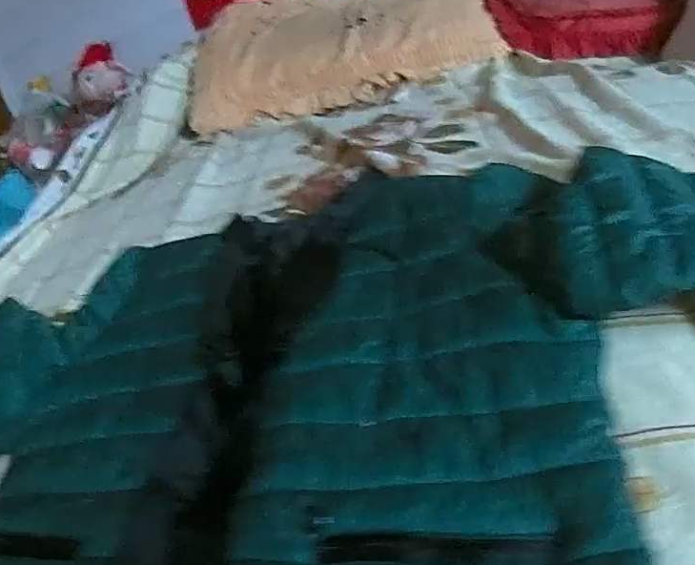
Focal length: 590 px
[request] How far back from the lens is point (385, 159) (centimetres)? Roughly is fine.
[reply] It's roughly 63 cm from the lens.
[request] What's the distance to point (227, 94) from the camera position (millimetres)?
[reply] The depth is 1172 mm.
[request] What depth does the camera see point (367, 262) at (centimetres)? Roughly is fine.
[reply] That's 46 cm.
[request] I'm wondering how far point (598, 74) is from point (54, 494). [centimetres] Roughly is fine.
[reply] About 78 cm apart.
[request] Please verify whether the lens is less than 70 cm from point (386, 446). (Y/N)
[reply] Y.
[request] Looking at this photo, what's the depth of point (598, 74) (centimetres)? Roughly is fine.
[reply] I'd estimate 72 cm.
